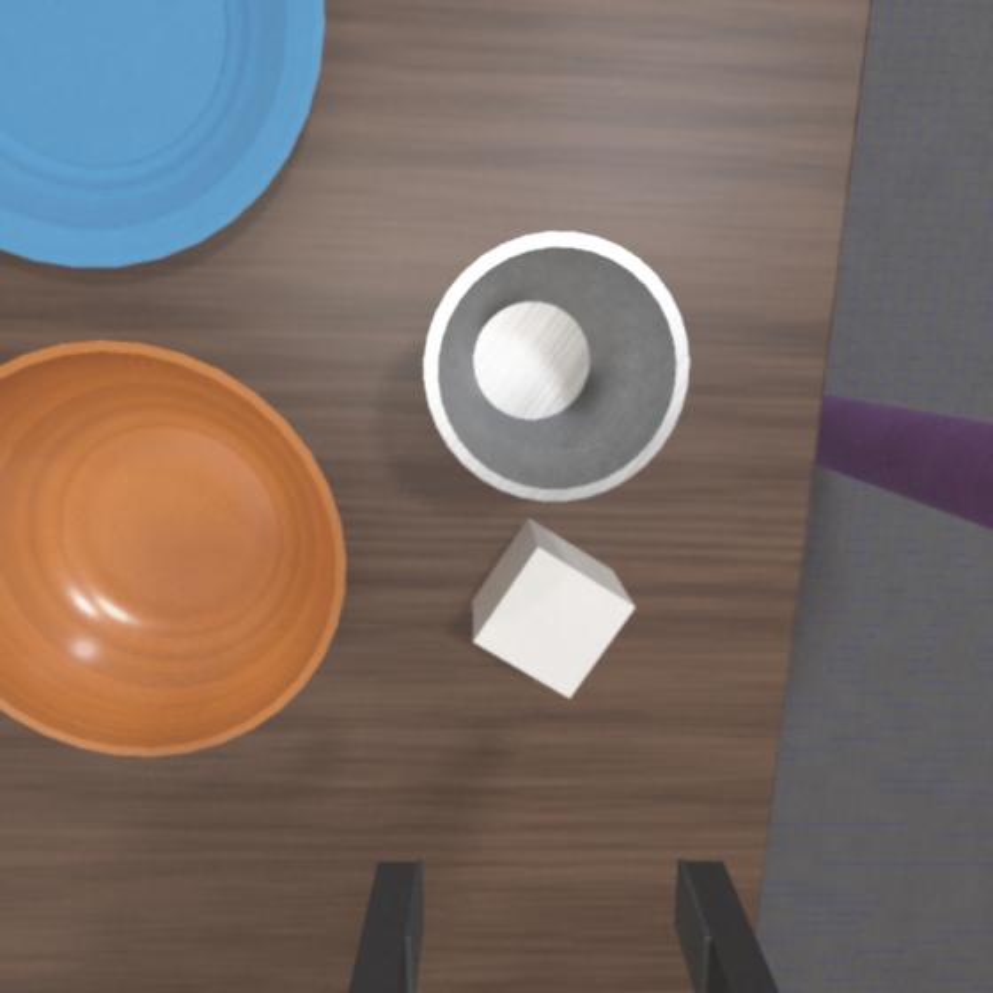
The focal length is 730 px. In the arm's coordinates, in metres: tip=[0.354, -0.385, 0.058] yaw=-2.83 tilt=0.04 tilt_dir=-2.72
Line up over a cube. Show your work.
Cube: pixel (548, 609)
Spot straight below the gripper: (510, 624)
Error right in the image ≈ 0.010 m
Error up in the image ≈ 0.021 m
Image right, in the arm's axes = (cos(yaw), sin(yaw)) = (cos(-2.83), sin(-2.83)) = (-0.952, -0.307)
Image up, in the arm's axes = (-sin(yaw), cos(yaw)) = (0.307, -0.952)
Move = error right · image right + error up · image up = 0.010 · (-0.952, -0.307) + 0.021 · (0.307, -0.952) = (-0.003, -0.023) m
Target = tip + move = (0.354, -0.385) + (-0.003, -0.023) = (0.351, -0.408) m
Distance to move = √((-0.003)² + (-0.023)²) = 0.023 m
Already lined up (within 0.02 m)? 0.023 ≥ 0.02, so no
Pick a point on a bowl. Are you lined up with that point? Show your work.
Bowl: pixel (155, 550)
Spot straight below the gripper: (510, 624)
Error right in the image ≈ -0.128 m
Error up in the image ≈ 0.033 m
Image right, in the arm's axes = (cos(yaw), sin(yaw)) = (cos(-2.83), sin(-2.83)) = (-0.952, -0.307)
Image up, in the arm's axes = (-sin(yaw), cos(yaw)) = (0.307, -0.952)
Move = error right · image right + error up · image up = -0.128 · (-0.952, -0.307) + 0.033 · (0.307, -0.952) = (0.132, 0.008) m
Target = tip + move = (0.354, -0.385) + (0.132, 0.008) = (0.486, -0.377) m
Distance to move = √(0.132² + 0.008²) = 0.132 m
Lined up (within 0.02 m)? 0.132 ≥ 0.02, so no
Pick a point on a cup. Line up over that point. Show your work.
Cup: pixel (555, 366)
Spot straight below the gripper: (510, 624)
Error right in the image ≈ 0.015 m
Error up in the image ≈ 0.097 m
Image right, in the arm's axes = (cos(yaw), sin(yaw)) = (cos(-2.83), sin(-2.83)) = (-0.952, -0.307)
Image up, in the arm's axes = (-sin(yaw), cos(yaw)) = (0.307, -0.952)
Move = error right · image right + error up · image up = 0.015 · (-0.952, -0.307) + 0.097 · (0.307, -0.952) = (0.015, -0.097) m
Target = tip + move = (0.354, -0.385) + (0.015, -0.097) = (0.369, -0.482) m
Distance to move = √(0.015² + (-0.097)²) = 0.098 m
Already lined up (within 0.02 m)? 0.098 ≥ 0.02, so no
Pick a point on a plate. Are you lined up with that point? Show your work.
Plate: pixel (144, 119)
Spot straight below the gripper: (510, 624)
Error right in the image ≈ -0.116 m
Error up in the image ≈ 0.175 m
Image right, in the arm's axes = (cos(yaw), sin(yaw)) = (cos(-2.83), sin(-2.83)) = (-0.952, -0.307)
Image up, in the arm's axes = (-sin(yaw), cos(yaw)) = (0.307, -0.952)
Move = error right · image right + error up · image up = -0.116 · (-0.952, -0.307) + 0.175 · (0.307, -0.952) = (0.164, -0.131) m
Target = tip + move = (0.354, -0.385) + (0.164, -0.131) = (0.518, -0.516) m
Distance to move = √(0.164² + (-0.131)²) = 0.210 m
Lined up (within 0.02 m)? 0.210 ≥ 0.02, so no
